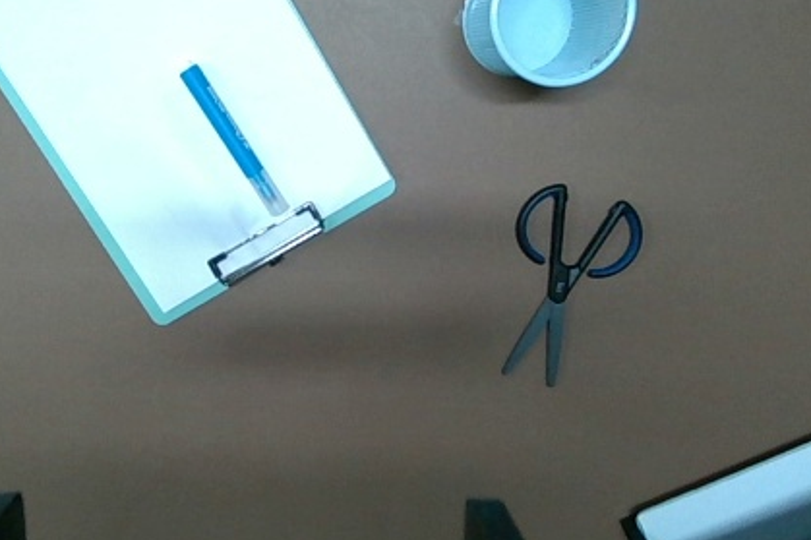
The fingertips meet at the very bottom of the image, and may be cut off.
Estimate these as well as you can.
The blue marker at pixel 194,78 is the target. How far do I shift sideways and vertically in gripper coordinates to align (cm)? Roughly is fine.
To line the gripper up with the blue marker at pixel 194,78 in its own frame, it should move 6 cm to the left and 14 cm up.
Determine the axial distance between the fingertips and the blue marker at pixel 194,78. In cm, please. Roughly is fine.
40 cm more.
